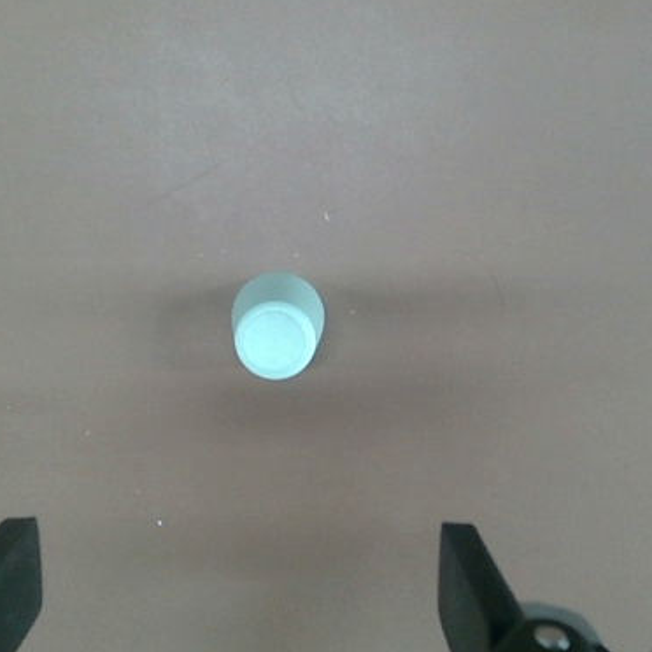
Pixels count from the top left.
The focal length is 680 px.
[request] How far should I advance the hand so its fingertips are level with the light blue cup located at (x=277, y=307)? Round it.
[reply] 31 cm
[request] Does pointing the jaws straight at the light blue cup located at (x=277, y=307) require an upward or a downward shift in the gripper camera image?
[reply] up
